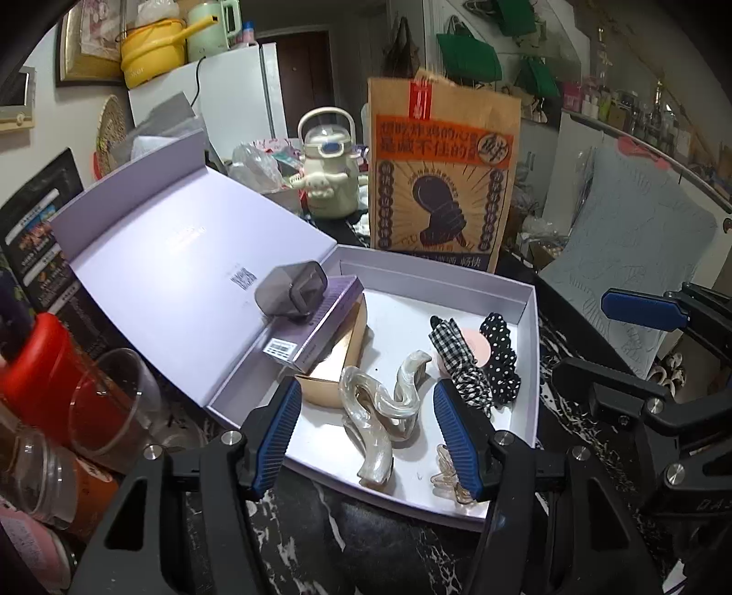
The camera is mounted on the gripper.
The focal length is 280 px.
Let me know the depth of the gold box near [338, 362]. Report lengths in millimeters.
208 mm

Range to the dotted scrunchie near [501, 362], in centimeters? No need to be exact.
22 cm

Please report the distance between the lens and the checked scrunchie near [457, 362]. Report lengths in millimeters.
204 mm

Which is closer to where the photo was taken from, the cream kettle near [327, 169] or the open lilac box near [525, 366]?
the open lilac box

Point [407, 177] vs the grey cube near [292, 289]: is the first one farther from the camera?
yes

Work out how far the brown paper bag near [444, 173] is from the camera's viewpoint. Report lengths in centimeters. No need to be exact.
25 cm

